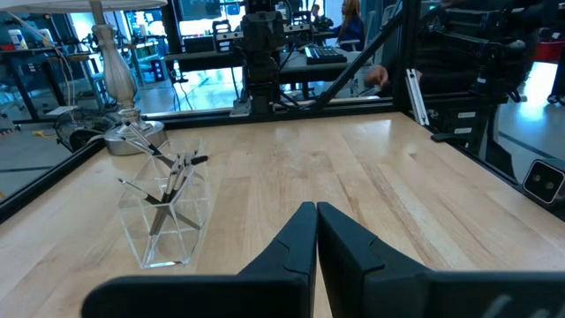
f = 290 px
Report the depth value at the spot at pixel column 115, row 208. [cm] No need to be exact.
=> 42 cm
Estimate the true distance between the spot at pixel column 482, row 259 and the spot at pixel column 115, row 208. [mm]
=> 469 mm
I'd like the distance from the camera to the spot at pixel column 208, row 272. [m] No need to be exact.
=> 0.30 m
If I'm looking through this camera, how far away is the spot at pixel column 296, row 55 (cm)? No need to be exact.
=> 130 cm
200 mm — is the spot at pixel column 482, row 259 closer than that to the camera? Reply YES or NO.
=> NO
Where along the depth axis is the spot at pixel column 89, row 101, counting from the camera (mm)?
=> 3570 mm
